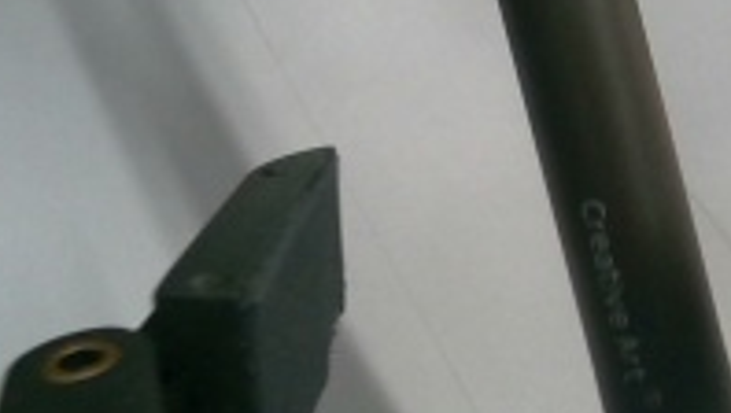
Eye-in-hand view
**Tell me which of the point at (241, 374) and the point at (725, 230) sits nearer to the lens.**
The point at (241, 374).

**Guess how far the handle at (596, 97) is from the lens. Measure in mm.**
78 millimetres.

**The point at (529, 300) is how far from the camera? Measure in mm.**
214 millimetres.

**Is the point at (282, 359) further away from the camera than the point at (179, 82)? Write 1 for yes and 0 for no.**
0

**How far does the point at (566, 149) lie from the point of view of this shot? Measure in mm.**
80 millimetres.

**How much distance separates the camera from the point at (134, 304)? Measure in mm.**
212 millimetres.

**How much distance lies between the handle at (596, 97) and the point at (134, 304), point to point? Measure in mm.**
159 millimetres.

